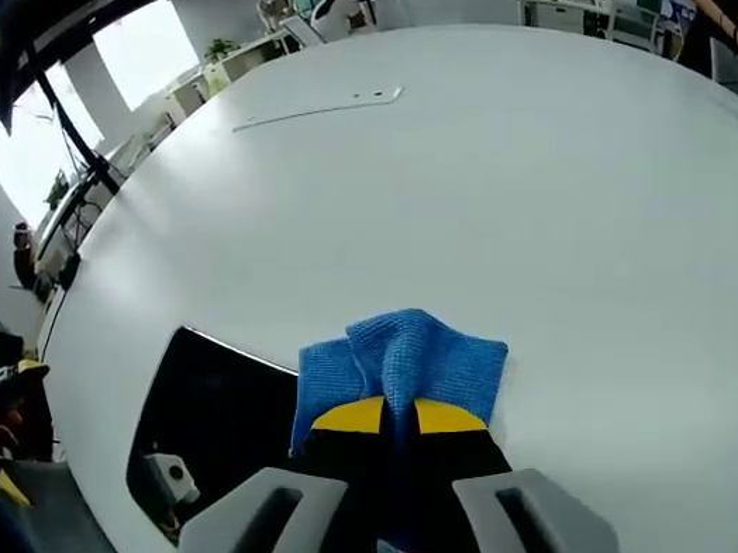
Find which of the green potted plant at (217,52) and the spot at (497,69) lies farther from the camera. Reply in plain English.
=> The green potted plant at (217,52), by depth.
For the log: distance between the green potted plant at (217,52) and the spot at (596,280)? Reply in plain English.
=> I get 489.7 cm.
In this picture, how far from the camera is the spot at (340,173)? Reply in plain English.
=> Looks like 25.4 cm.
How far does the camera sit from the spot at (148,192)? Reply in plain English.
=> 42.3 cm.
